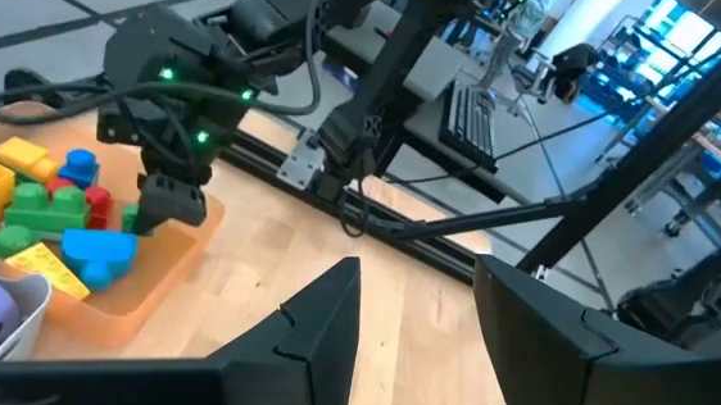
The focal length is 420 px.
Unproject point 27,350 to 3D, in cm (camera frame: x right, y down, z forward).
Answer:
(-26.6, 11.8, 34.2)

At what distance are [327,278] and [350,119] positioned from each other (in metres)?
0.529

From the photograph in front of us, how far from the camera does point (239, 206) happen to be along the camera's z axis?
1.955 ft

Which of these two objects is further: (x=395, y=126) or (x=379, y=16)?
(x=379, y=16)

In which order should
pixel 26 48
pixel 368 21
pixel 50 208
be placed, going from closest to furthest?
pixel 50 208
pixel 368 21
pixel 26 48

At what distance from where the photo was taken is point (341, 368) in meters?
0.081

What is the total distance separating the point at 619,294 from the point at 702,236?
2209mm

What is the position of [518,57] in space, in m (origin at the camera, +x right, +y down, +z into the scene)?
(1.742, -1.600, 4.461)

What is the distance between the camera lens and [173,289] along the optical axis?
461 mm

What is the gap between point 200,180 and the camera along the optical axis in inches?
16.68

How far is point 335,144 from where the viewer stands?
61.7cm

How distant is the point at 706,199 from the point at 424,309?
4.613 metres

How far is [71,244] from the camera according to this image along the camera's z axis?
405mm

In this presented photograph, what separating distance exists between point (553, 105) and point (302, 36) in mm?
4892

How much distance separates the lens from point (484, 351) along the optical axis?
611 mm

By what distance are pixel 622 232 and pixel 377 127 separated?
13.537 feet

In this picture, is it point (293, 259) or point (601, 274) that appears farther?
point (601, 274)

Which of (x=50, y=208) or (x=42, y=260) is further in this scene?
(x=50, y=208)

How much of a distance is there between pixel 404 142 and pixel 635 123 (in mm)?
4939

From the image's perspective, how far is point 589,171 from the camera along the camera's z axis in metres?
4.593

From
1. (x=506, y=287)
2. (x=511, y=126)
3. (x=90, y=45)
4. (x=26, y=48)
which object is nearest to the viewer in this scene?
(x=506, y=287)

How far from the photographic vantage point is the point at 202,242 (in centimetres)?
47.4

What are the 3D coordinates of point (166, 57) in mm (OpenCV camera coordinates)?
(-150, -113, 324)
